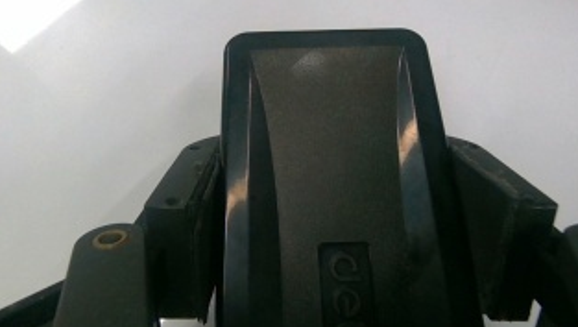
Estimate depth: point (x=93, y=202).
It's about 12.1 cm away.
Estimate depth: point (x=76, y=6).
It's about 15.1 cm away.
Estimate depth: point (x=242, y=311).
It's about 7.4 cm away.
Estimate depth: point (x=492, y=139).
It's about 12.7 cm away.
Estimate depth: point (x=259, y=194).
It's about 8.3 cm away.
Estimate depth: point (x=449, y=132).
It's about 12.8 cm away.
